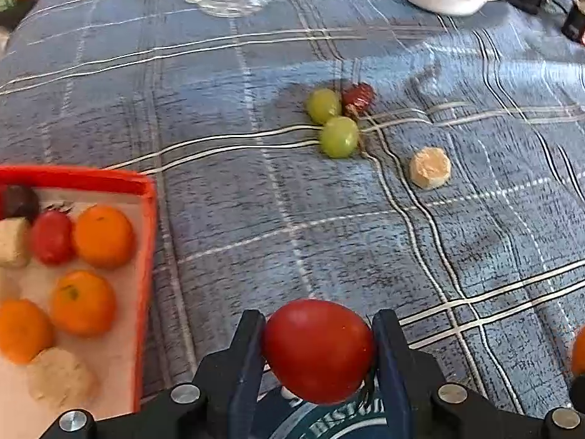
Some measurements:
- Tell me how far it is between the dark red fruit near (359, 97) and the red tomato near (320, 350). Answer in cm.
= 21.0
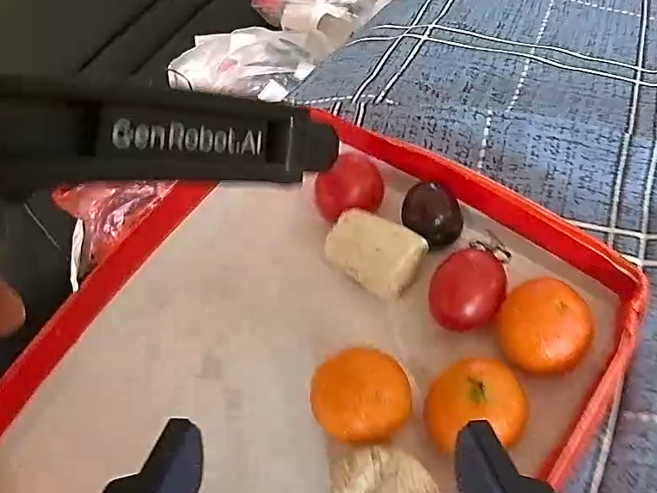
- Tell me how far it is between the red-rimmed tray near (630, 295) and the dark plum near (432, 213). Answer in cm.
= 8.6
